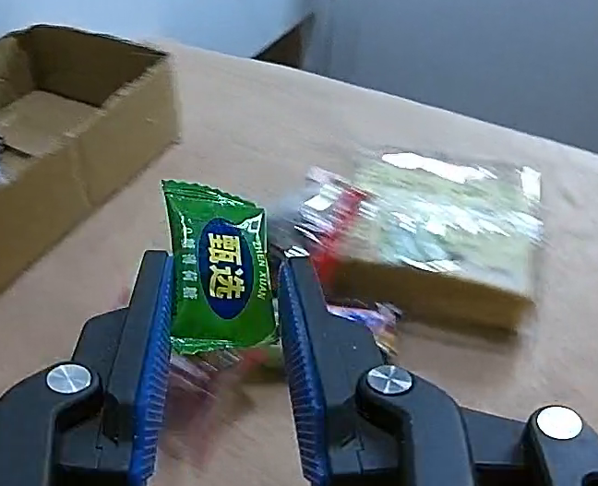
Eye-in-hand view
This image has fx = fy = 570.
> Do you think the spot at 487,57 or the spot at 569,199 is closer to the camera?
Should be the spot at 569,199.
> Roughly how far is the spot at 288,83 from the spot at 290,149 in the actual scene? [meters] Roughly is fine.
approx 0.09 metres
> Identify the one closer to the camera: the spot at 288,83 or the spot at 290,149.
The closer one is the spot at 290,149.
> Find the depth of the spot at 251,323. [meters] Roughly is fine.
Close to 0.11 metres.
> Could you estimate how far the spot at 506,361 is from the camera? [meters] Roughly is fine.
It's about 0.26 metres away.
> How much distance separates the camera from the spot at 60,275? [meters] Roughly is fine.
I'd estimate 0.29 metres.
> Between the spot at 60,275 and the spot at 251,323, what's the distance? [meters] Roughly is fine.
I get 0.22 metres.
